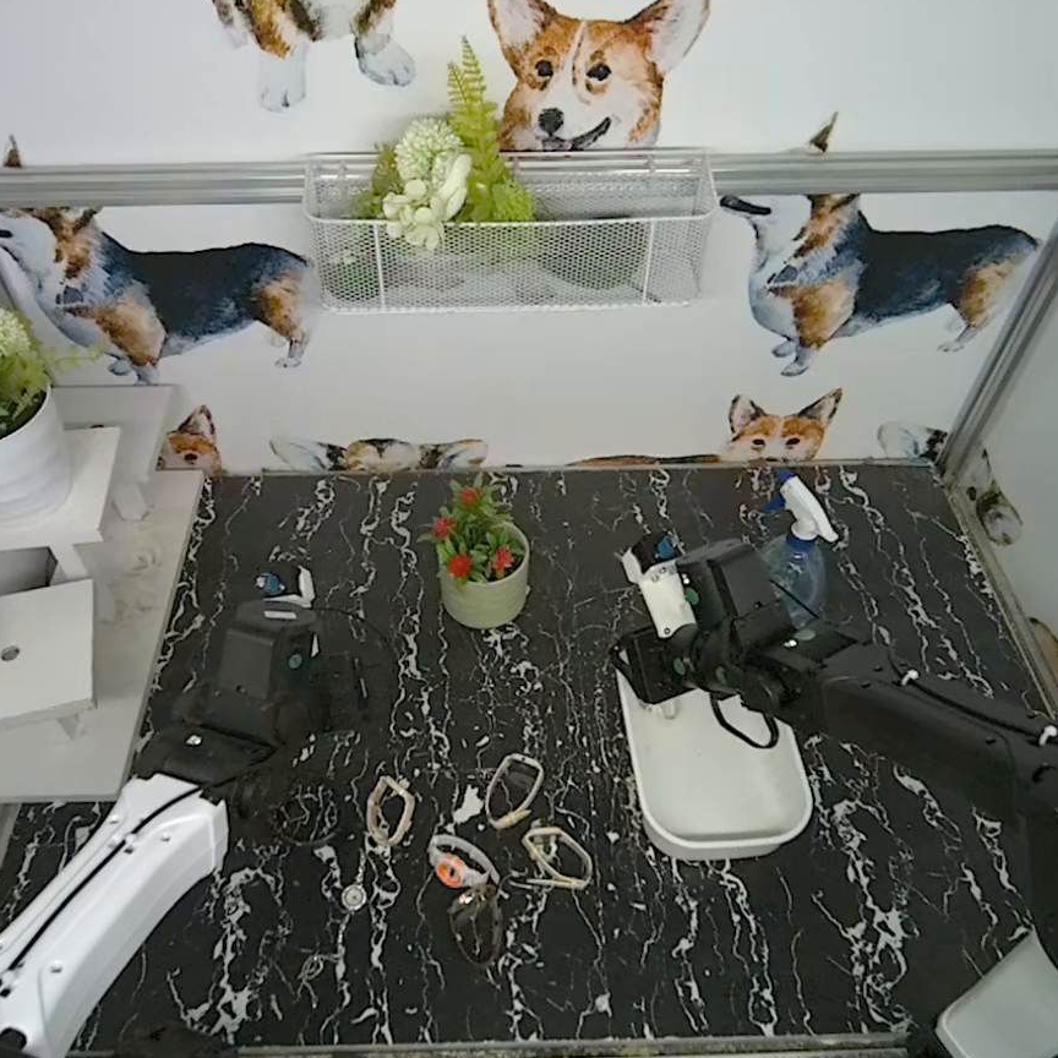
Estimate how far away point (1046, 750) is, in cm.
51.1
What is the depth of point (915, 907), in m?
0.872
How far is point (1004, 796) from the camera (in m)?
0.516
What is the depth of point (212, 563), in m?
1.149
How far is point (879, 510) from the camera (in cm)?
120.3
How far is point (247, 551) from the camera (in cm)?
116.5
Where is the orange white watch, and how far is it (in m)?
(457, 865), 0.868 m
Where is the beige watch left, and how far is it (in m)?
(375, 827), 0.915 m
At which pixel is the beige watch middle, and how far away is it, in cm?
(512, 789), 94.8 cm
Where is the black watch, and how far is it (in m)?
(478, 916), 0.867 m
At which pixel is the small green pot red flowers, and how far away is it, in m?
(483, 552), 1.002 m
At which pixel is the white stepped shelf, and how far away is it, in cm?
(115, 438), 95.9 cm
